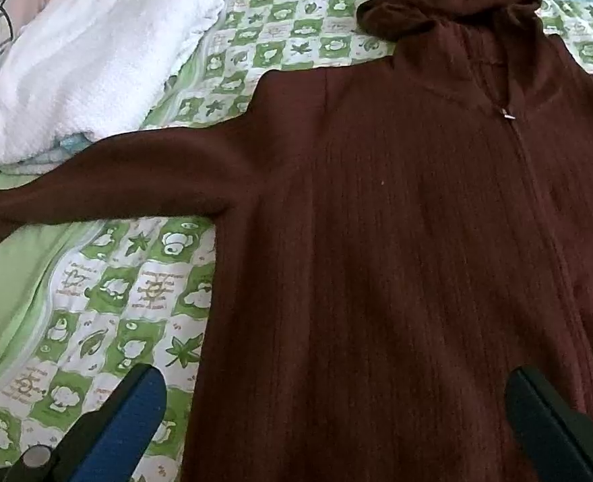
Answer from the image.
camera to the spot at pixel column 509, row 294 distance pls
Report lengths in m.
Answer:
0.220 m
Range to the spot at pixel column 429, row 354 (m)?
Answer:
0.207 m
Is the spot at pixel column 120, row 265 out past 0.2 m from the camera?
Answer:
yes
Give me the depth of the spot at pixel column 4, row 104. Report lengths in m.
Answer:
0.451 m
